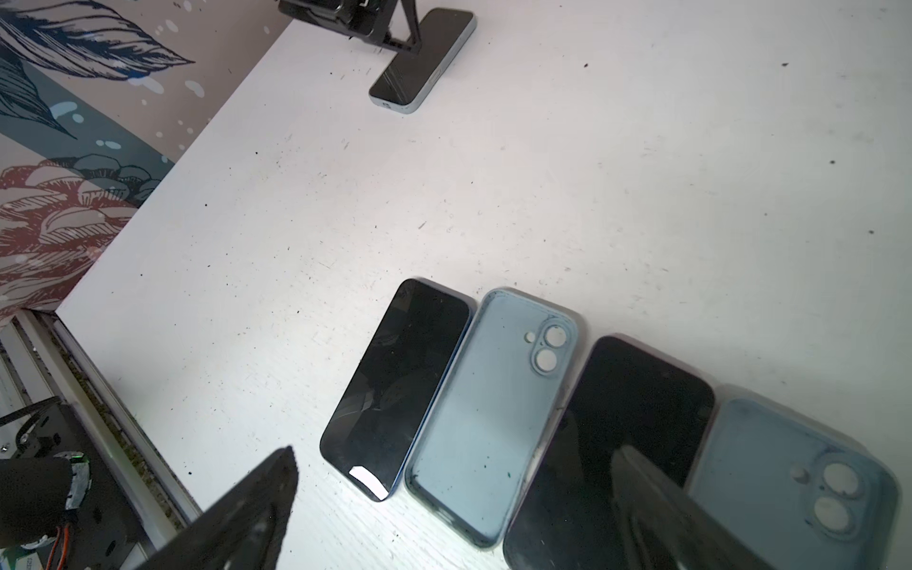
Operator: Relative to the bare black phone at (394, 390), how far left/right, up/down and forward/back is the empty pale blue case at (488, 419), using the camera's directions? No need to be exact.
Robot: right: 7 centimetres, down: 1 centimetre and back: 2 centimetres
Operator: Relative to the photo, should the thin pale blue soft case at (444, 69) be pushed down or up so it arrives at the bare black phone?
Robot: down
